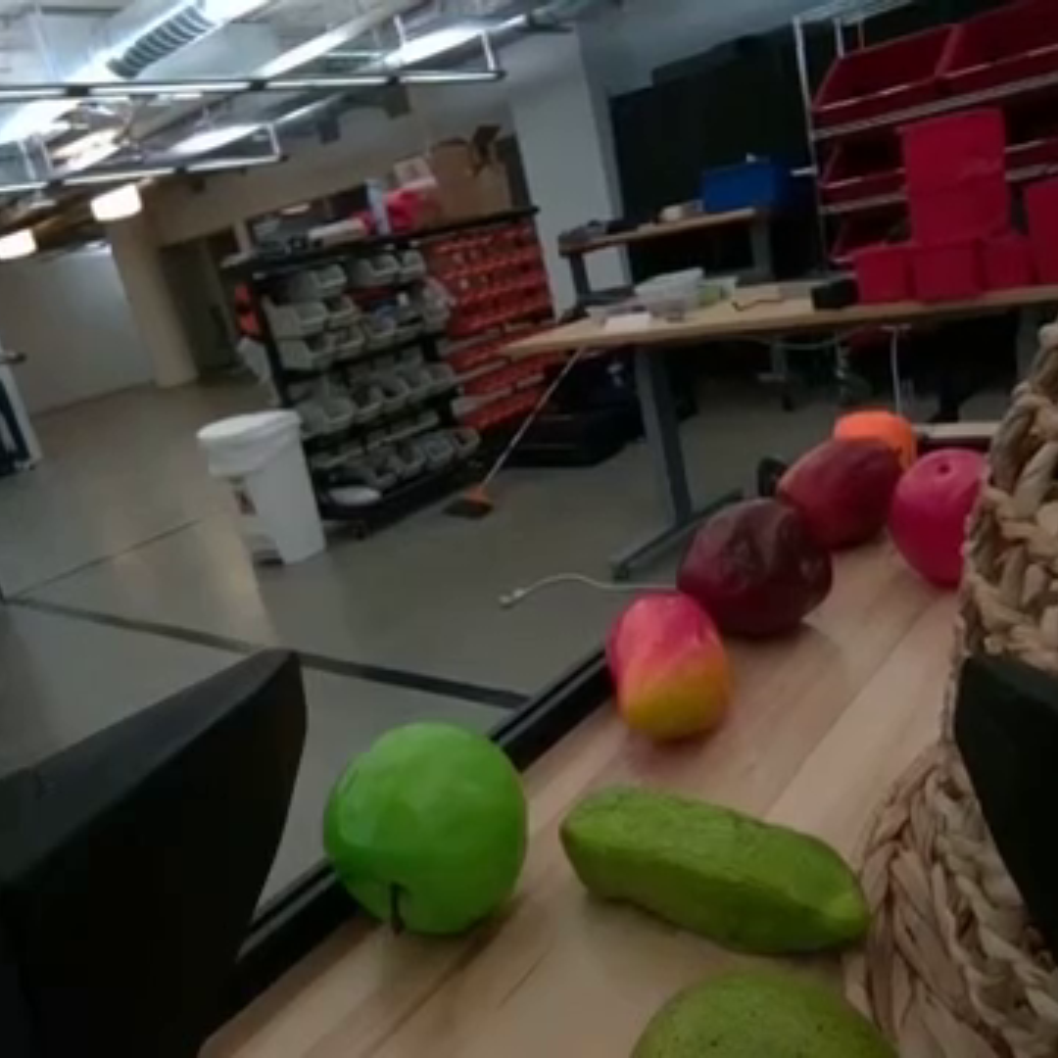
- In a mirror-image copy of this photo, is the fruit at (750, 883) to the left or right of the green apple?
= left
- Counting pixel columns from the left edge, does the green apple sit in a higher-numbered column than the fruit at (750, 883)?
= no
